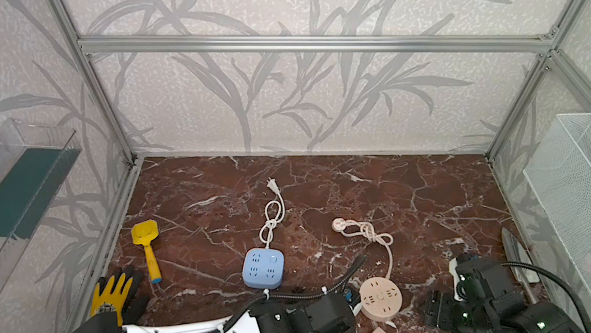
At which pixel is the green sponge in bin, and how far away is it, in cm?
(24, 196), 65.2 cm
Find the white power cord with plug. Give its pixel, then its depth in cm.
(274, 210), 109.6 cm
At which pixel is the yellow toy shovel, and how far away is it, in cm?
(143, 233), 102.8 cm
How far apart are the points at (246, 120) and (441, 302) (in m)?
0.775
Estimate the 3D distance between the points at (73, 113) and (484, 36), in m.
1.078
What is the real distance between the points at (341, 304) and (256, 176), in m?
0.665
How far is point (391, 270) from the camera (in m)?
0.970
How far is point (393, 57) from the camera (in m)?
1.030
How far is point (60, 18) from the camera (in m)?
0.892
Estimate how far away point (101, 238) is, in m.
1.097
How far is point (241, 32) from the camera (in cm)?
96.7
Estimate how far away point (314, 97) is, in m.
1.125
